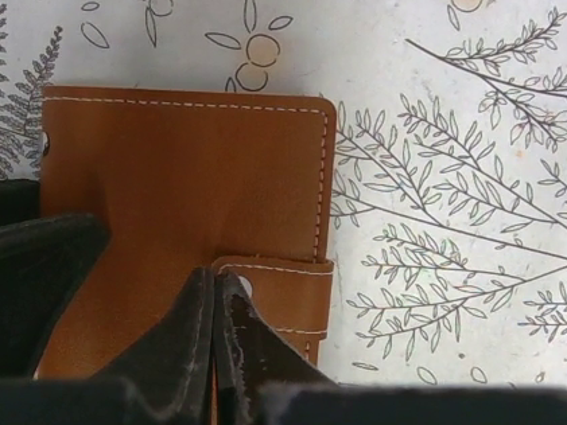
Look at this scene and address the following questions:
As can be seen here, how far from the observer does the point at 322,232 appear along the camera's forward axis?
159 mm

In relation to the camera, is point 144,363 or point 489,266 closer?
point 144,363

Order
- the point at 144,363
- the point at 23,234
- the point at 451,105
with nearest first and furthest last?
1. the point at 144,363
2. the point at 23,234
3. the point at 451,105

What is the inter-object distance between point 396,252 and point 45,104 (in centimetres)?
10.8

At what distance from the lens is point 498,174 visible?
0.572 ft

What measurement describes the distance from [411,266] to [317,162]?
46 millimetres

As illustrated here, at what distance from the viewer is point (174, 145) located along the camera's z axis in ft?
0.50

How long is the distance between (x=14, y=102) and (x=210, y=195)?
6.5 centimetres

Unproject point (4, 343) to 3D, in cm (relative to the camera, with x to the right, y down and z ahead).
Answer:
(-6.6, 3.1, 13.1)

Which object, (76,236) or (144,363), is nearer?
(144,363)

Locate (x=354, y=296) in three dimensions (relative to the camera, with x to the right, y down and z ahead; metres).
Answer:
(0.021, 0.025, 0.176)

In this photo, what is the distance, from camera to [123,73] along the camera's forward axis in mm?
163

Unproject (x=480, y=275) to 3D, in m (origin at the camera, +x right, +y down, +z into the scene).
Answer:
(0.057, 0.018, 0.178)

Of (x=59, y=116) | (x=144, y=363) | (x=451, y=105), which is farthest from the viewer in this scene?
(x=451, y=105)

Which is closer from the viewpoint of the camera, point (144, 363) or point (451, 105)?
point (144, 363)

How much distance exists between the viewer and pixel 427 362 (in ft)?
0.59

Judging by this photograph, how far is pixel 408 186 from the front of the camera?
0.567 feet

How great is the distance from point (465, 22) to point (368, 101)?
1.34 inches

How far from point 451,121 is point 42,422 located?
0.16 metres

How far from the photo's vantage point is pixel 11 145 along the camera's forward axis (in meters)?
0.16

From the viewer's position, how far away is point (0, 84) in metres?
0.16

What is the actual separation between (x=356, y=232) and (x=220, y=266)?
4.3cm

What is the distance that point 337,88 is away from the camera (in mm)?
168
